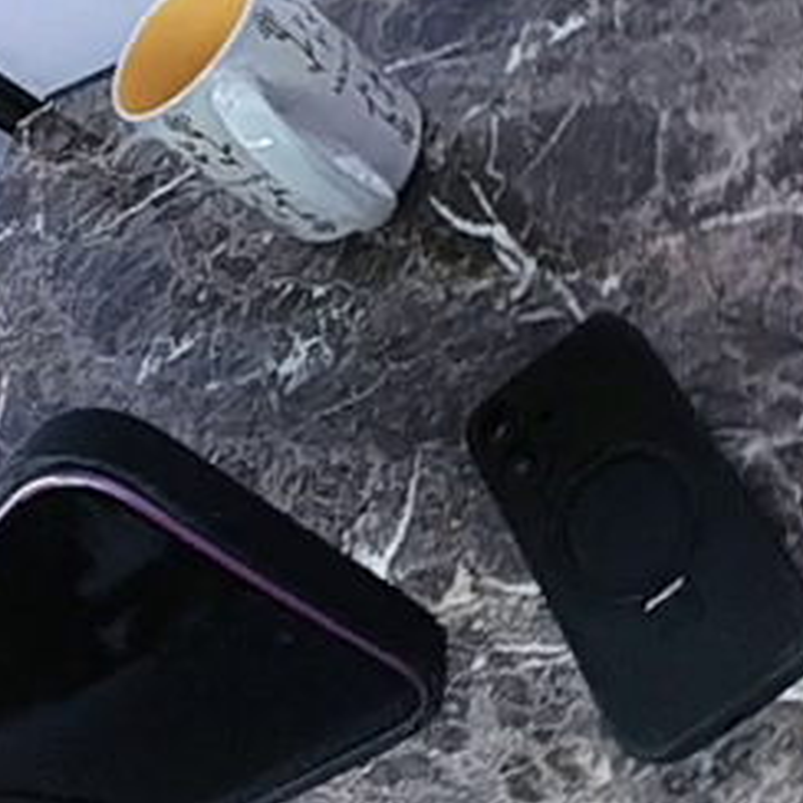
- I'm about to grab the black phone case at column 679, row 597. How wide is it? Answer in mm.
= 74
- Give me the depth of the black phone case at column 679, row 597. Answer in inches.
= 13.3
